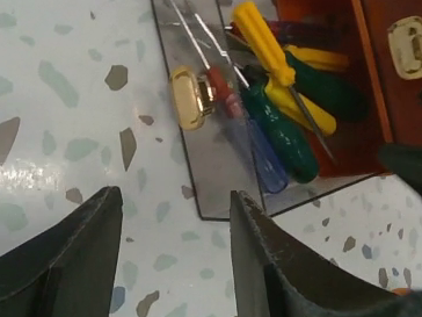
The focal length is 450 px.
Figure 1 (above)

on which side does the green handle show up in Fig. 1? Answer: right
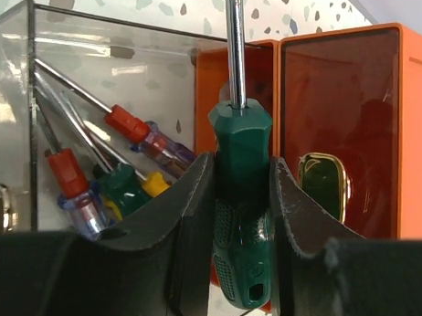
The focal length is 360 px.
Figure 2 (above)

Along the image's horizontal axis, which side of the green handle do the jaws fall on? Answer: right
